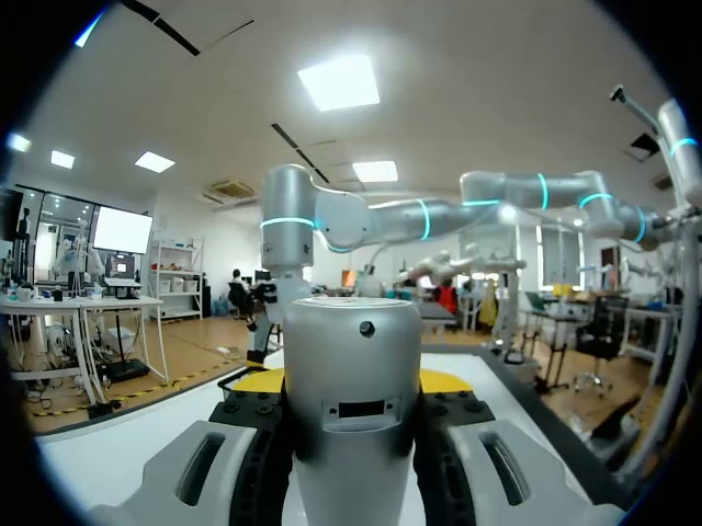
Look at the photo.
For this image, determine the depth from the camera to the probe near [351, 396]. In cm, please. Approximately 7 cm.
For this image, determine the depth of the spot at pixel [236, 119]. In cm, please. Approximately 187 cm.
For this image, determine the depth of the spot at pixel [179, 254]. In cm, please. Approximately 382 cm.
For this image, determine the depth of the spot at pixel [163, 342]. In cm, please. Approximately 222 cm.
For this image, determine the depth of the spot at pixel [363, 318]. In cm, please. Approximately 7 cm.
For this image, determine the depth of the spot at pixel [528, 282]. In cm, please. Approximately 410 cm.
